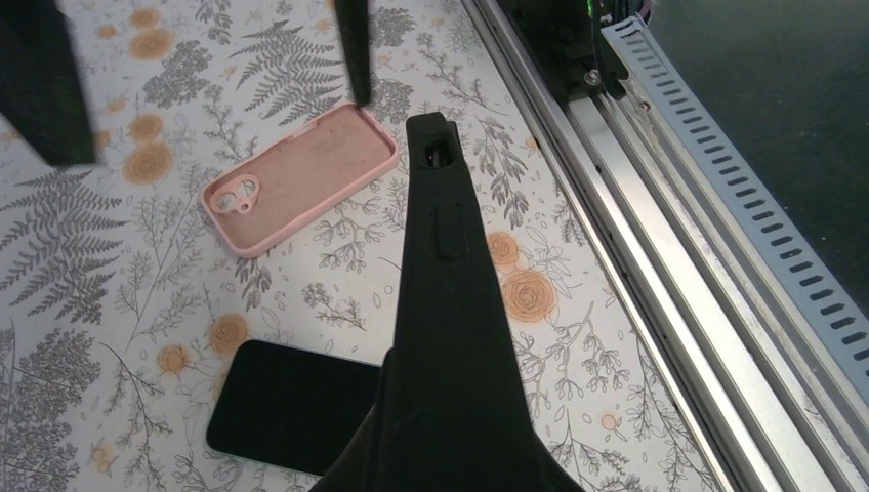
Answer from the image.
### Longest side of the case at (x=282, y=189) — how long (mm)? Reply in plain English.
The longest measurement of the case at (x=282, y=189) is around 154 mm.

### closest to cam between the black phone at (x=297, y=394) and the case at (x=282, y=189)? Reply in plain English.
The nearer to the camera, of the black phone at (x=297, y=394) and the case at (x=282, y=189), is the black phone.

